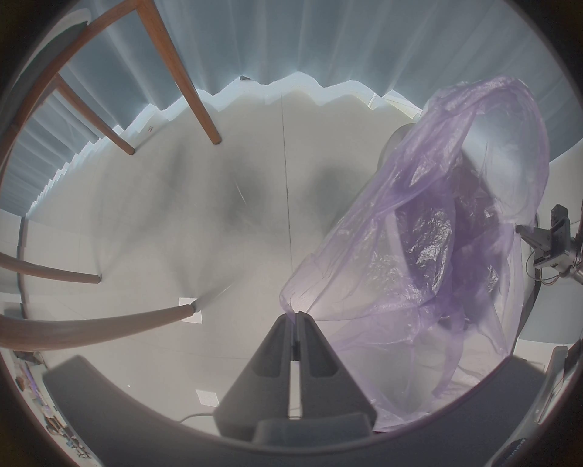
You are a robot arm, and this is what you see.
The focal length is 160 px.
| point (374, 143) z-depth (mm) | 391 |
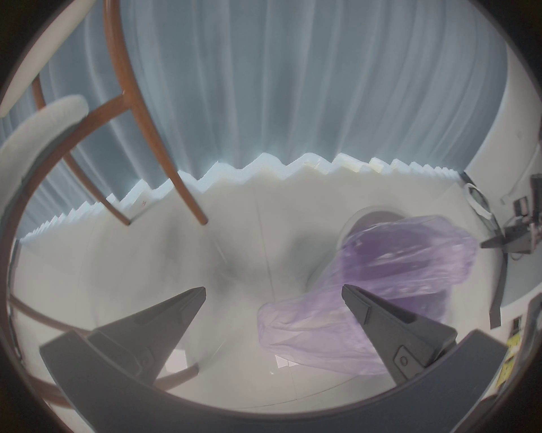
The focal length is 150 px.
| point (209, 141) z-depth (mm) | 471 |
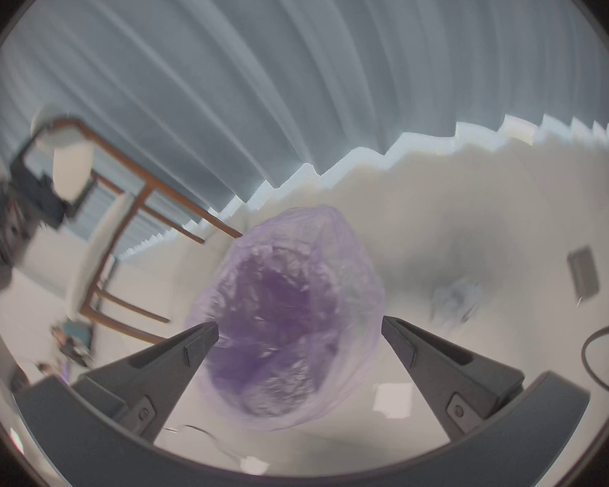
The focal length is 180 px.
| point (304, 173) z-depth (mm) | 667 |
